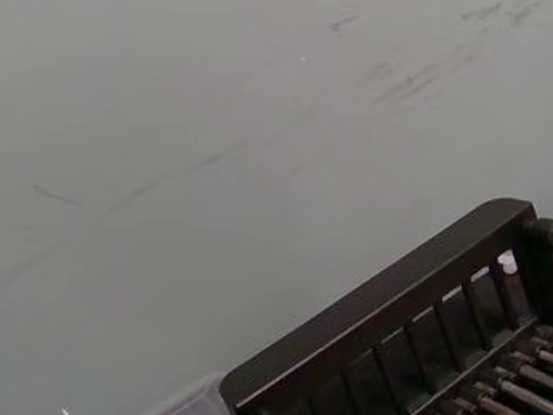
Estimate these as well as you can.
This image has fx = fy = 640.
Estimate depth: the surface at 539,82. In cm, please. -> roughly 55.8 cm
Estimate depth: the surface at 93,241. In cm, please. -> roughly 43.3 cm
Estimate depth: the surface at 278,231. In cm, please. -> roughly 48.7 cm
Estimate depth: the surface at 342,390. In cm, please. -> roughly 40.2 cm
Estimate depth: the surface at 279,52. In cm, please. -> roughly 43.9 cm
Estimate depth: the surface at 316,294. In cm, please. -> roughly 52.3 cm
